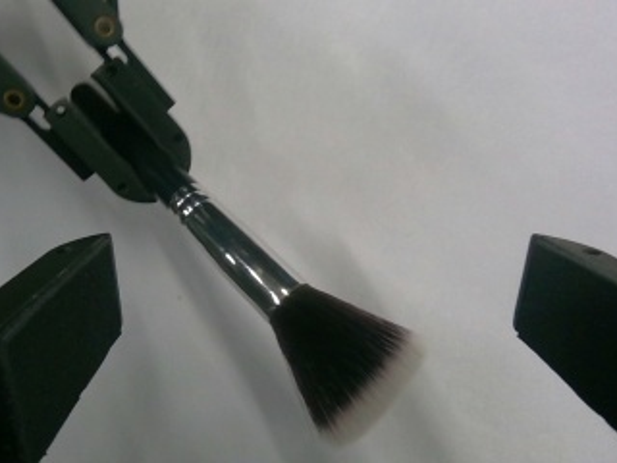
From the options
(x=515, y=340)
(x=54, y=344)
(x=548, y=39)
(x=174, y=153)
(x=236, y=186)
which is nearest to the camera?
(x=54, y=344)

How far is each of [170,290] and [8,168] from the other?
0.337ft

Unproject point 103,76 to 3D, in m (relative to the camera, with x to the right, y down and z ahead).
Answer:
(-0.061, -0.046, 0.119)

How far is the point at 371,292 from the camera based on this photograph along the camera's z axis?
0.548ft

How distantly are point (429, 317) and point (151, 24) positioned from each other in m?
0.196

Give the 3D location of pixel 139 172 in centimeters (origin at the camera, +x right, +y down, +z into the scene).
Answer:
(-5.3, -1.9, 12.9)

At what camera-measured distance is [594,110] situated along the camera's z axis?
19.0cm

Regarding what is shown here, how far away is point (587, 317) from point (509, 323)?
0.089m

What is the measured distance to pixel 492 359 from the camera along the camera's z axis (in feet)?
0.521

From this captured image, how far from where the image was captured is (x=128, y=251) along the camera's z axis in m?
0.174

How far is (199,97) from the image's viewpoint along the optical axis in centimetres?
19.7

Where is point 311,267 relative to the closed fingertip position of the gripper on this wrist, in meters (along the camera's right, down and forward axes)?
(0.001, 0.008, 0.058)

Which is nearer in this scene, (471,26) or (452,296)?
(452,296)

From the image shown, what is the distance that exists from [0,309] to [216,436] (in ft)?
0.374

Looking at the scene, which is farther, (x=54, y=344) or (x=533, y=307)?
(x=533, y=307)

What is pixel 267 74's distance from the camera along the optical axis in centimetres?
20.0

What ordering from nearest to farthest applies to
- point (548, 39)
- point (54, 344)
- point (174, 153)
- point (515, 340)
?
point (54, 344), point (174, 153), point (515, 340), point (548, 39)

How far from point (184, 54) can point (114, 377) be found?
0.504 feet

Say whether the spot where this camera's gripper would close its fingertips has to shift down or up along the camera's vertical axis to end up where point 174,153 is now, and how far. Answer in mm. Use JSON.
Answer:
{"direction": "up", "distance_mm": 32}

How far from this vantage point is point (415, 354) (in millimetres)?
160

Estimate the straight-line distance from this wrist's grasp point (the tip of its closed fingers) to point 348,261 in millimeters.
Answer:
61

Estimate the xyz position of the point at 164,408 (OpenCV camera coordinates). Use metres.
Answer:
(-0.055, 0.067, 0.155)

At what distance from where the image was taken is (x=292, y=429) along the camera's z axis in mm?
152

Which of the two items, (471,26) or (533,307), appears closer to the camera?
(533,307)

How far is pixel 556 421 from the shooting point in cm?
15.2

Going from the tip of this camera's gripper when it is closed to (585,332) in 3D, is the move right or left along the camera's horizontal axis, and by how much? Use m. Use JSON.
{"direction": "right", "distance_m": 0.050}
